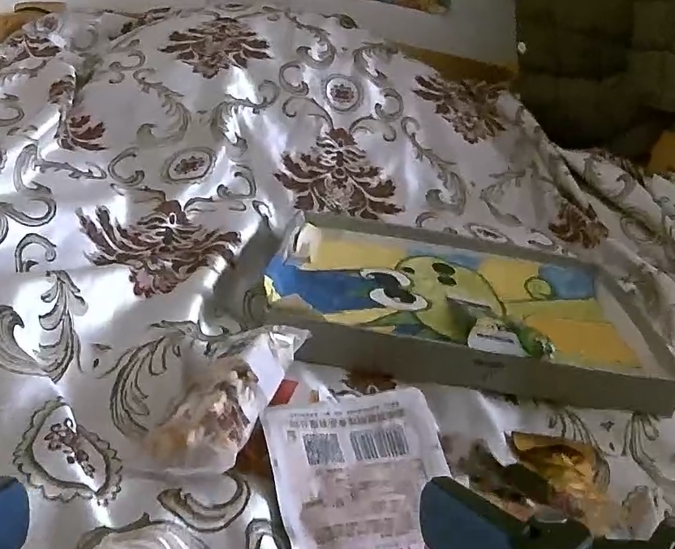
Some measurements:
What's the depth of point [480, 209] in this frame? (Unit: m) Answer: 0.811 m
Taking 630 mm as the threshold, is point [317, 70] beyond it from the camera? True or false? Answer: true
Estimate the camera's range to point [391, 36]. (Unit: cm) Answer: 128.9 cm
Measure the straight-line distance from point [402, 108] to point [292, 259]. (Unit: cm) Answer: 40.0 cm
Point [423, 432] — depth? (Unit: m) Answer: 0.337 m
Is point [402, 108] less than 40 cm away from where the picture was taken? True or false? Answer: false
